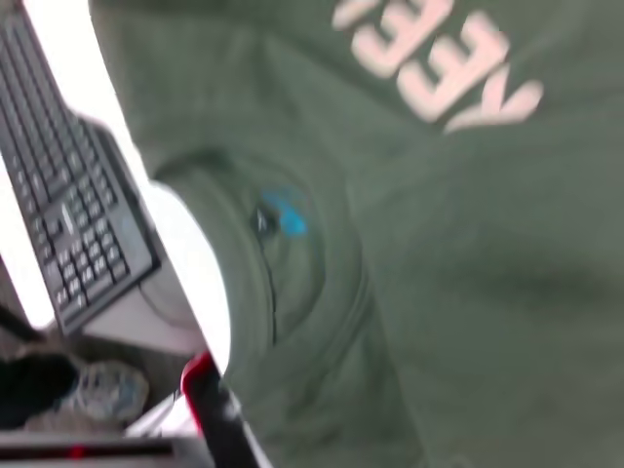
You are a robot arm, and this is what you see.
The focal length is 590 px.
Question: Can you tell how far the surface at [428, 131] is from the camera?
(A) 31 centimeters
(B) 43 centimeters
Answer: A

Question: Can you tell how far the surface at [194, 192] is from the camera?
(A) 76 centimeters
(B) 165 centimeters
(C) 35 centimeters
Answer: C

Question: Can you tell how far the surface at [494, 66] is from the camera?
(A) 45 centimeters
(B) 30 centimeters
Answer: B

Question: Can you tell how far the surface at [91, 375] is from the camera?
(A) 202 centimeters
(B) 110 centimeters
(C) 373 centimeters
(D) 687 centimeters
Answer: B

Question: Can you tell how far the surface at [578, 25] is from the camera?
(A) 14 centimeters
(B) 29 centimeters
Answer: B

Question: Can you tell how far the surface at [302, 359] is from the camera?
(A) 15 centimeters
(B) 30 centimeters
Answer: B

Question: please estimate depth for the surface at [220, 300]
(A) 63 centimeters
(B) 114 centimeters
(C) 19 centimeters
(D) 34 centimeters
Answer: D

